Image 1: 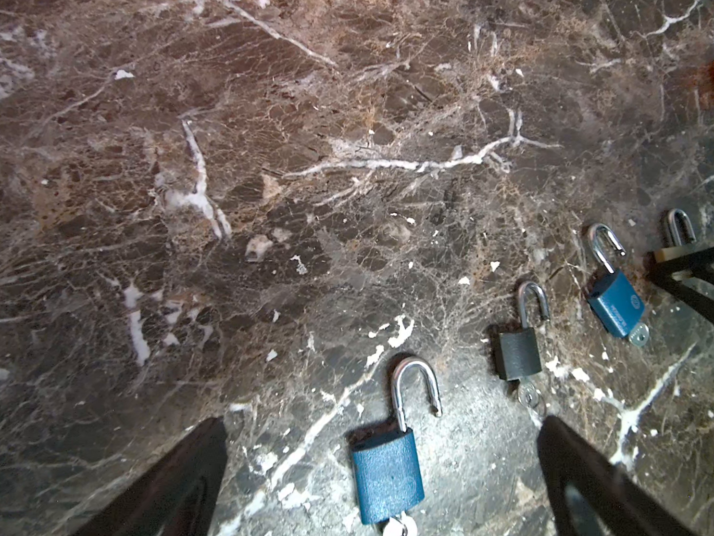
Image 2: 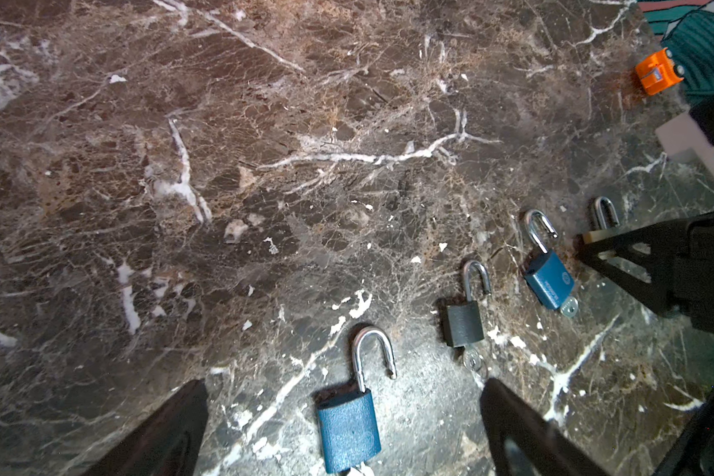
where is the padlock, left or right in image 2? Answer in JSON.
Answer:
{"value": "right"}
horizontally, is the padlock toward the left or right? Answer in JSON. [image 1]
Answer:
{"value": "right"}
